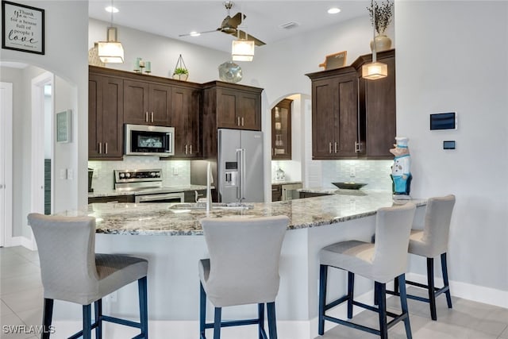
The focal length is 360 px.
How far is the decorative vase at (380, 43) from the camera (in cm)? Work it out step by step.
Endpoints: (370, 43), (391, 43)
Real span ≈ 25.1 cm
Apparent span = 391 - 370 = 21 px
Depth = focal length * real span / apparent span = 360 * 25.1 / 21 = 430.3 cm
